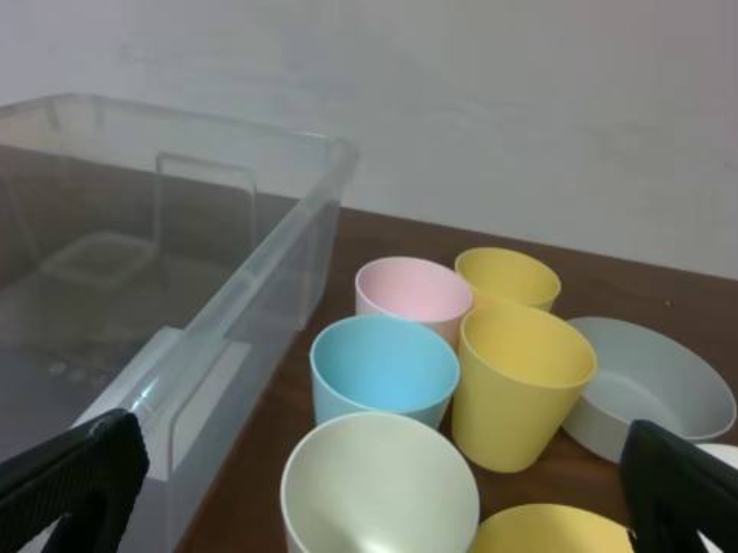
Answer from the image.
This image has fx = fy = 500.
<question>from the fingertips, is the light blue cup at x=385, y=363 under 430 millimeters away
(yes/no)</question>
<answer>yes</answer>
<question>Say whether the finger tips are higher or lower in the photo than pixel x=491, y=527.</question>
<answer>higher</answer>
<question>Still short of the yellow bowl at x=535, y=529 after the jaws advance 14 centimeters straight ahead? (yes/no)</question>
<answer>no</answer>
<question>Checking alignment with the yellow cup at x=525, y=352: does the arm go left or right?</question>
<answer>right</answer>
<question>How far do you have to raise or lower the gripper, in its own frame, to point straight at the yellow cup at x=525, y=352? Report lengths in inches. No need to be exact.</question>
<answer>down by 4</answer>
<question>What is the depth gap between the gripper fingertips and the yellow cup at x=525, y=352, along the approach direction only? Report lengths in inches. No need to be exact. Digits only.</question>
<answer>8</answer>
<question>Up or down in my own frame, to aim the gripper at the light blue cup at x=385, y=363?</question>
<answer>down</answer>
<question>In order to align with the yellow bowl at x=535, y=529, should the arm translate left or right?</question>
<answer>right</answer>
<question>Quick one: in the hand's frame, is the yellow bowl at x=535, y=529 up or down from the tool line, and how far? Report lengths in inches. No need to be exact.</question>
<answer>down by 5</answer>
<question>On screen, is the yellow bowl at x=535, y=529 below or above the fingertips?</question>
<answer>below</answer>
